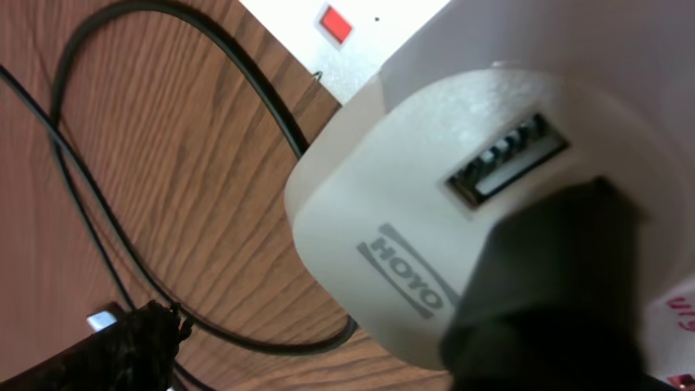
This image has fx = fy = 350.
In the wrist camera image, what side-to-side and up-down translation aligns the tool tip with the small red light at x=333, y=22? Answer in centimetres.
0.2 cm left and 7.3 cm up.

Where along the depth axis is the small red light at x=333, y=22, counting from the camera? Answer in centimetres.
7.6 cm.

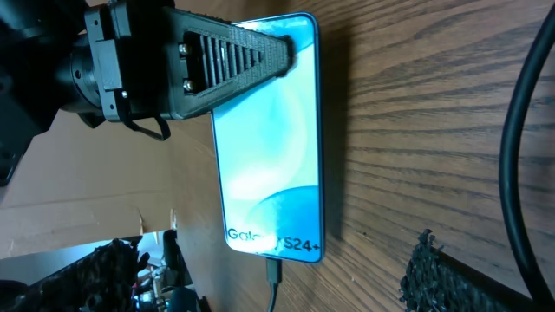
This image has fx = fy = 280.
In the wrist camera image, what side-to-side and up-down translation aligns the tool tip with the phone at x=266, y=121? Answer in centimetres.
0.6 cm left and 1.6 cm up.

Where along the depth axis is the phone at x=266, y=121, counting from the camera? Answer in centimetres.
17.9 cm.

